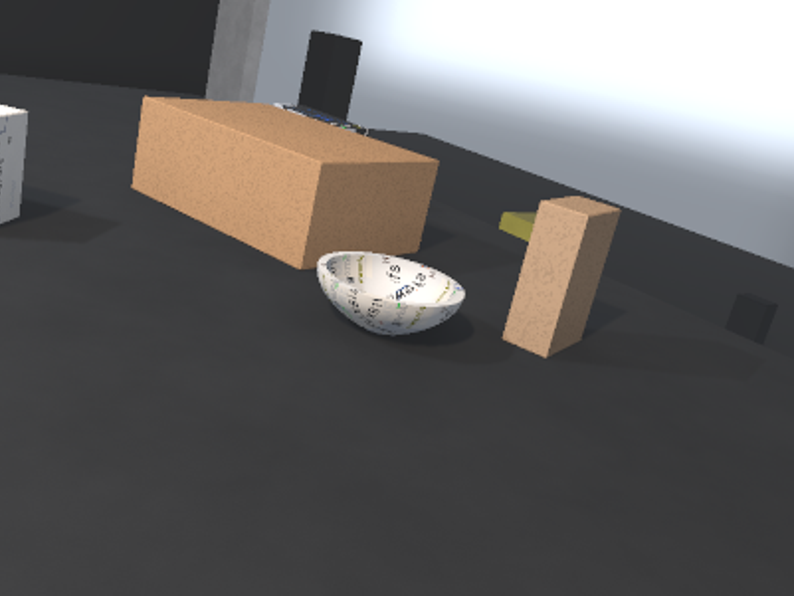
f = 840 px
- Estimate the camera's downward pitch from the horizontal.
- 19°
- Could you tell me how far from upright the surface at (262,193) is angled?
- 0°
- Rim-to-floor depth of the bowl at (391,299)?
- 0.022 m
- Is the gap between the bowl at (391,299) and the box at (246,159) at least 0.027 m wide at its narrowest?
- yes
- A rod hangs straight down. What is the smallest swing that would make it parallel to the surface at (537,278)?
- 0°
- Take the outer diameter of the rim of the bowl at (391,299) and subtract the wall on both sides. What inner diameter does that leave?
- 0.074 m
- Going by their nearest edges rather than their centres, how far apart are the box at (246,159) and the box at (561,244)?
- 0.126 m
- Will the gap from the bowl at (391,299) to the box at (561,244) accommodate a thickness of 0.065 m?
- no
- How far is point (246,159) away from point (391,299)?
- 0.181 m
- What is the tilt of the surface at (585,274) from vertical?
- 0°
